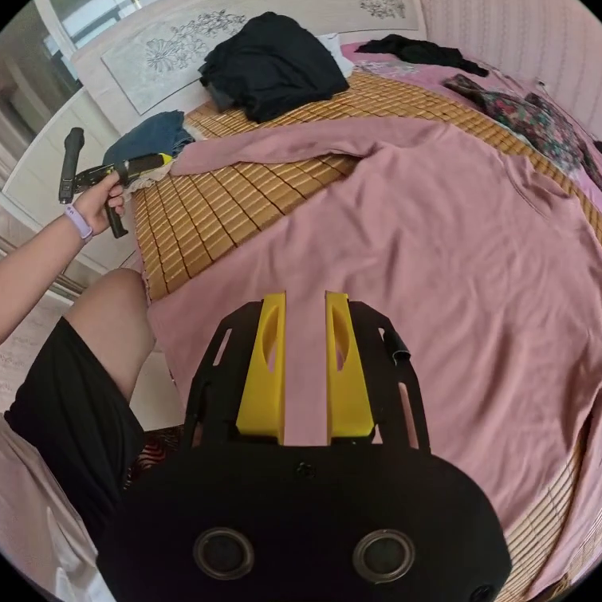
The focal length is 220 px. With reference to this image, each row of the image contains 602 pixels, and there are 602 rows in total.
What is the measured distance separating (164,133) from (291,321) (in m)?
0.659

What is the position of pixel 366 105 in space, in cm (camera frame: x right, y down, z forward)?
(16.4, -49.3, 41.9)

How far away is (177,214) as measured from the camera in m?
0.389

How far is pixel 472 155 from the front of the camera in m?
0.307

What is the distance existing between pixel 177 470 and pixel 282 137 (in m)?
0.546

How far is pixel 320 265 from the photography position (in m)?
0.278

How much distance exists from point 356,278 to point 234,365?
21.2 centimetres

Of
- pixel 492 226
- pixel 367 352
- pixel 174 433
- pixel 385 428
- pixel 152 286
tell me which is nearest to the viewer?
pixel 385 428

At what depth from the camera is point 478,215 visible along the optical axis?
26.4 centimetres

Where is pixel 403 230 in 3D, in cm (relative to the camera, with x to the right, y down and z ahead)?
(14.0, -9.7, 27.9)

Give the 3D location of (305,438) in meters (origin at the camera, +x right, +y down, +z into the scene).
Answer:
(0.004, 0.143, 0.208)

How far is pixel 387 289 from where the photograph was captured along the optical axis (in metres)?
0.251

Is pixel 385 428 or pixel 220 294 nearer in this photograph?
pixel 385 428

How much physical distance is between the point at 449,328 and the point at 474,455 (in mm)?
152

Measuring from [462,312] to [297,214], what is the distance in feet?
0.844

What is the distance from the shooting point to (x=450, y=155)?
31.4 cm

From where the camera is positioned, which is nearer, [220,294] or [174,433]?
[220,294]

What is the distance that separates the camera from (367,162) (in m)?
0.324

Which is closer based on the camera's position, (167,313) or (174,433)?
(167,313)

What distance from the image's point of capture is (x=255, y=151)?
0.408 m

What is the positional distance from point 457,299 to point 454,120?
494 mm

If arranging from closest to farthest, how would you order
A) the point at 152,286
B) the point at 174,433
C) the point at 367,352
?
the point at 367,352, the point at 152,286, the point at 174,433

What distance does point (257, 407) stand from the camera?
0.065 m
